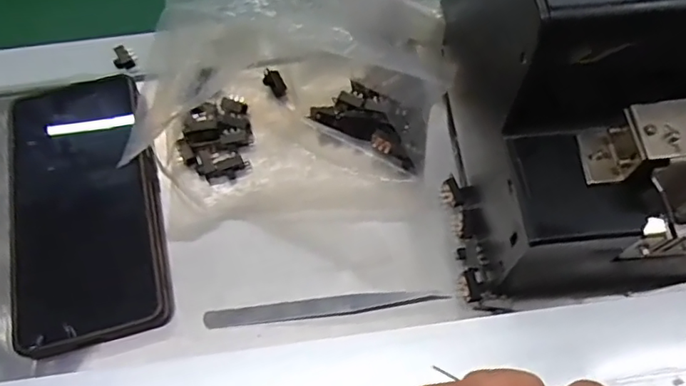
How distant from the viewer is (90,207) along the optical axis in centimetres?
31.1

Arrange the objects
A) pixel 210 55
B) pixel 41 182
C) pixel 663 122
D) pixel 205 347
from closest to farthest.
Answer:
pixel 663 122
pixel 205 347
pixel 41 182
pixel 210 55

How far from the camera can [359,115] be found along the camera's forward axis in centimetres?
33.8

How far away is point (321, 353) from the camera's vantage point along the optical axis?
0.919 ft

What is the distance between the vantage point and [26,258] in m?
0.292

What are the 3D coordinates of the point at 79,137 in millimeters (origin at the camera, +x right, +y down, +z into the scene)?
(-161, -34, 335)

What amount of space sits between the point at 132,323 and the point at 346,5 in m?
0.224

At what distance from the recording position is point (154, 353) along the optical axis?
0.921ft

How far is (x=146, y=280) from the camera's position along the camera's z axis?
29.3 centimetres

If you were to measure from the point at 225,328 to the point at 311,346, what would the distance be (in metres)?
0.048

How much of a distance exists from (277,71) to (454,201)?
142 millimetres

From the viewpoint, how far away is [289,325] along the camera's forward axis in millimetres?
294

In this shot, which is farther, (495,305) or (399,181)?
(399,181)

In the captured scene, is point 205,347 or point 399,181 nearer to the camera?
point 205,347

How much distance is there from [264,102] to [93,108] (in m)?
0.111

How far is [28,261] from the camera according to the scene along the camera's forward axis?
291mm

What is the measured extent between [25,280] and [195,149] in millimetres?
116

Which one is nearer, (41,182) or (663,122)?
(663,122)

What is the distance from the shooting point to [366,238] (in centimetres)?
32.1

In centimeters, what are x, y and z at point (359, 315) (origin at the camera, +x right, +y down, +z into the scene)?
(0.9, 6.5, 29.1)

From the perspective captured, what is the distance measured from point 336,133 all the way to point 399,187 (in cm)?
5.2

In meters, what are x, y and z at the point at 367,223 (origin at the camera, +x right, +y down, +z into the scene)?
(0.015, 0.018, 0.324)

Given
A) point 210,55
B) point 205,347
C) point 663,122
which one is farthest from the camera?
point 210,55
